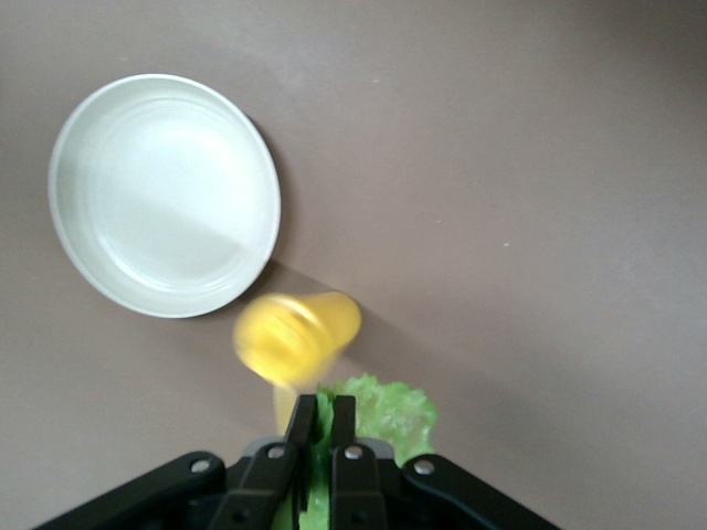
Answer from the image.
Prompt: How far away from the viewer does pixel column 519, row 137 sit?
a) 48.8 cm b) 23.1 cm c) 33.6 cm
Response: c

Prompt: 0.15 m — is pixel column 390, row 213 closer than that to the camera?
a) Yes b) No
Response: b

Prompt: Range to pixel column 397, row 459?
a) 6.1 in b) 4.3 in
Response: a

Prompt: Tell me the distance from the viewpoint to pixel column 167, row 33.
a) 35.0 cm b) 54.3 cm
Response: a

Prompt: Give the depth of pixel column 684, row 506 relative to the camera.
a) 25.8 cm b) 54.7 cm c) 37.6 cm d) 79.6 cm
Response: c

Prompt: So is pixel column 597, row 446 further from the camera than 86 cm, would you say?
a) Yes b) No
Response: b

